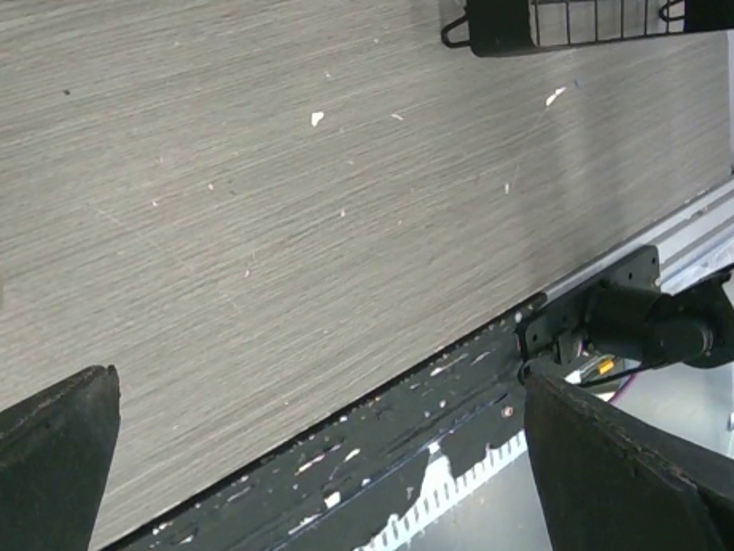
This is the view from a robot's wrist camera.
### From the camera's point of view, which is nearer: pixel (64, 258) or pixel (425, 129)?
pixel (64, 258)

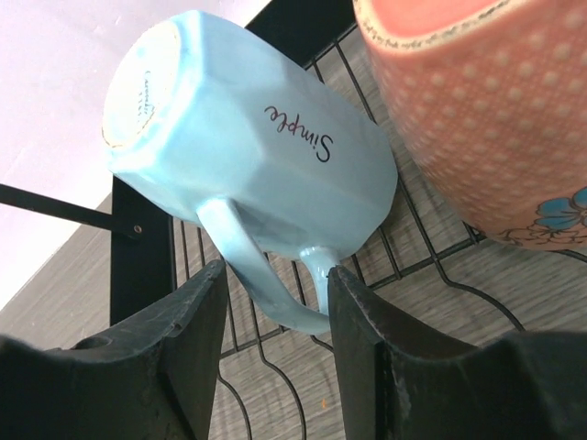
### From the camera's point of view, which is nearer: pixel (545, 219) or pixel (200, 337)?
pixel (200, 337)

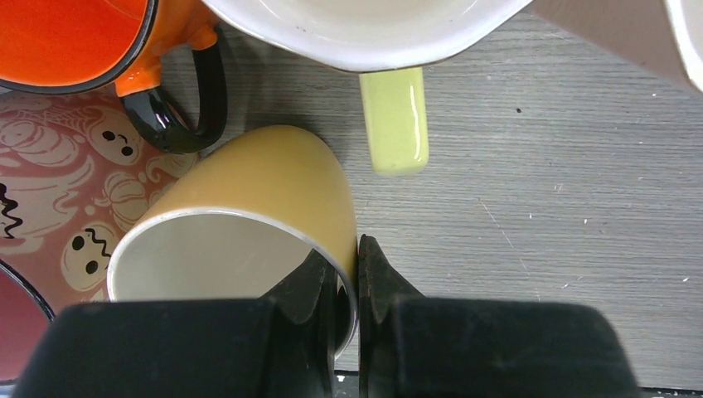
### From the camera's point of view, which is nearer: pixel (110, 58) or pixel (405, 36)?
pixel (405, 36)

